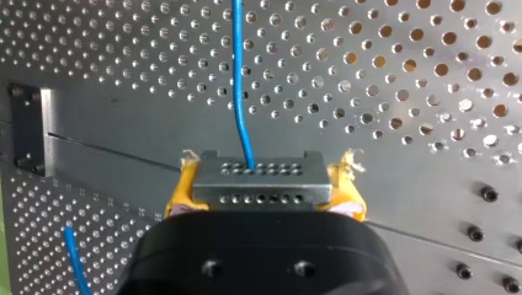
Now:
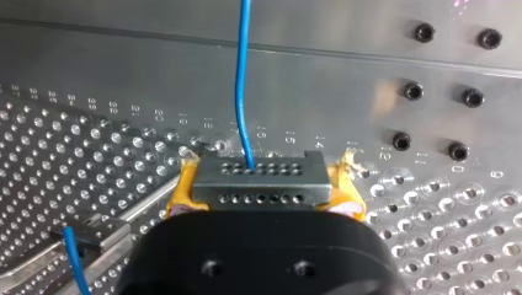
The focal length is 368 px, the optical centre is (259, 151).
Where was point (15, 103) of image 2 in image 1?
[122, 215]
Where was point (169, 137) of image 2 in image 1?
hidden
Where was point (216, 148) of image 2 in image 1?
hidden
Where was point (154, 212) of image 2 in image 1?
out of view
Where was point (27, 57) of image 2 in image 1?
[142, 184]
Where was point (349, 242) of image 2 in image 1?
on the gripper
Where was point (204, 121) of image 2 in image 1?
hidden
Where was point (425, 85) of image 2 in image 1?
[474, 267]
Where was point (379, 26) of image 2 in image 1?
[441, 220]
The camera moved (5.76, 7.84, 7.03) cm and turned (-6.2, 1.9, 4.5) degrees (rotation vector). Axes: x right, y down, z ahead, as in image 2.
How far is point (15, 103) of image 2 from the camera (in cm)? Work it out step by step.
Same point in image 1: (122, 215)
Lens distortion: small
With the camera's turn undone = (122, 215) rotated by (6.2, -1.9, -4.5) degrees = (114, 186)
Disparity in x = 114 - 15 = 99 px
Pixels from centre = 114 - 259 = -145 px
Depth = (focal length * move right - pixels from centre * move ahead) / disparity = (368 * 5.76 - (-145) * 7.03) / 99 = (2119.68 - (-1019.35)) / 99 = 3139.03 / 99 = 31.7 cm
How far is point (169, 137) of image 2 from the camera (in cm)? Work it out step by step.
Same point in image 1: hidden, so can't triangulate
Depth: about 27.6 cm
